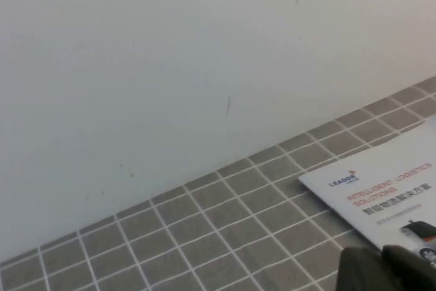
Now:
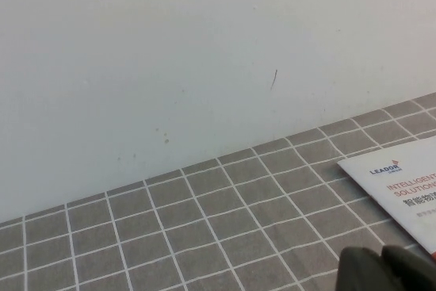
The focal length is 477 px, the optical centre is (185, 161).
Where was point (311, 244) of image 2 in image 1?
[280, 262]
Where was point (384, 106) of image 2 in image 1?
[336, 117]
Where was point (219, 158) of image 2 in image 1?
[185, 185]
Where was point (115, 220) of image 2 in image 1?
[90, 259]
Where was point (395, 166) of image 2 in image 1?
[352, 176]
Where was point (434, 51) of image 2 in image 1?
[377, 62]
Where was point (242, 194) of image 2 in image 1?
[211, 219]
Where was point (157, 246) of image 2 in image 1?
[133, 280]
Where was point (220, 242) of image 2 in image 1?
[194, 269]
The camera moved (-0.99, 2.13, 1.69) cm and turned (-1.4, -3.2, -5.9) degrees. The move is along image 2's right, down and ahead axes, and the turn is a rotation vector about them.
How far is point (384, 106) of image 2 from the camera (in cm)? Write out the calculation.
In image 1: (336, 117)
Lens distortion: small
Corrected for the turn = (336, 117) rotated by (1.4, 3.2, 5.9) degrees = (371, 122)
Shift in y = 122 - 106 = 16 px
Pixels from centre = 122 - 161 = -39 px
Depth = (focal length * move down - pixels from centre * move ahead) / shift = (477 * 2.13 - (-39) * 1.69) / 16 = (1016.01 - (-65.91)) / 16 = 1081.92 / 16 = 67.6 cm
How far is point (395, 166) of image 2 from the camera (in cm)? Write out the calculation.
In image 1: (352, 176)
Lens distortion: small
Corrected for the turn = (352, 176) rotated by (1.4, 3.2, 5.9) degrees = (380, 183)
Shift in y = 183 - 166 = 17 px
Pixels from centre = 183 - 161 = 22 px
Depth = (focal length * move down - pixels from centre * move ahead) / shift = (477 * 2.13 - 22 * 1.69) / 17 = (1016.01 - 37.18) / 17 = 978.83 / 17 = 57.6 cm
